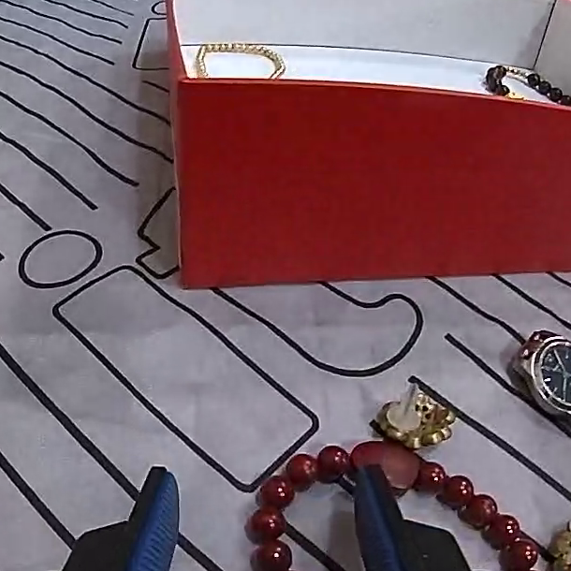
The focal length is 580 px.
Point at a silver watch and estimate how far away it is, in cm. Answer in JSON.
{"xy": [552, 366], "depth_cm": 15.1}
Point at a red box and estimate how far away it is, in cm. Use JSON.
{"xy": [339, 168], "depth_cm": 13.9}
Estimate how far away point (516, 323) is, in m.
0.17
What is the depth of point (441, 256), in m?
0.17
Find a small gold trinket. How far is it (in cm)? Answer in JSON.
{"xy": [417, 421], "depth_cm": 13.6}
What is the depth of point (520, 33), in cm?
28.9
